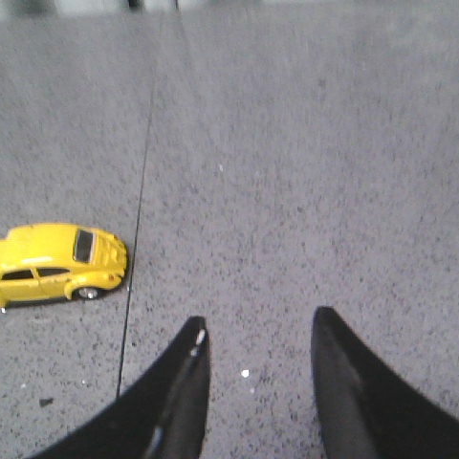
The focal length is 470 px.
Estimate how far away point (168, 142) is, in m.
0.42
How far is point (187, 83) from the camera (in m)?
0.47
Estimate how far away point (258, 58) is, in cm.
50.1
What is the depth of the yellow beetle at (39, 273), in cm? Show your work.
Real span ≈ 4.9 cm
Endpoints: (33, 225), (44, 301)
Span in the image = √((44 − 33)² + (301 − 225)²) = 77 px
Distance = focal length × real span / span in the image = 470 × 4.9 / 77 = 29.9 cm
